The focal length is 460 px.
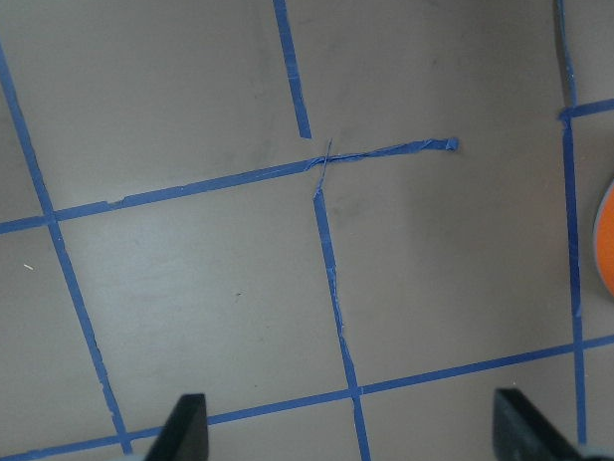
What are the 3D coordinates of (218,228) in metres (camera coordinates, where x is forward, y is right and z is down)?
(0.433, -0.083, -0.002)

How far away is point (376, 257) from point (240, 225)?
0.133 meters

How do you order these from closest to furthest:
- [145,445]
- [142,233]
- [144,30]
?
1. [144,30]
2. [142,233]
3. [145,445]

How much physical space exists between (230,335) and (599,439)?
0.413 metres

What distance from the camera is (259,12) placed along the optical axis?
395 mm

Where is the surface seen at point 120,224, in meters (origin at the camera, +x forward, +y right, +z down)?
(0.430, -0.172, -0.006)

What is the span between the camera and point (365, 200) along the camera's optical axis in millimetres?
431

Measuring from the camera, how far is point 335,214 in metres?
0.433

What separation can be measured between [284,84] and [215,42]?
68mm

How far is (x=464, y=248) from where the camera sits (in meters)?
0.442

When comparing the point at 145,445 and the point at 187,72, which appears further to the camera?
the point at 145,445

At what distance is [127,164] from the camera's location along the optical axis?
0.418 meters

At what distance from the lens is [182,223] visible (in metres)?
0.431

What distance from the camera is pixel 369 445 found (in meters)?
0.485

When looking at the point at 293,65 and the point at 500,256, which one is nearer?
the point at 293,65

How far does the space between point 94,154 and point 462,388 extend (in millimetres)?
425

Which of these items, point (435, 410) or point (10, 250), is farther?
point (435, 410)

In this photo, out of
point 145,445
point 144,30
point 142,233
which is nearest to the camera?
point 144,30

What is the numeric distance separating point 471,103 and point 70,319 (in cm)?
42.8

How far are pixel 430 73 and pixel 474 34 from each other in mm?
49

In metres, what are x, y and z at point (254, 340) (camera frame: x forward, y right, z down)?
(0.457, -0.052, 0.108)

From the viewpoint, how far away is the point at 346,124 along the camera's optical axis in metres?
0.416

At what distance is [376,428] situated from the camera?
0.481m
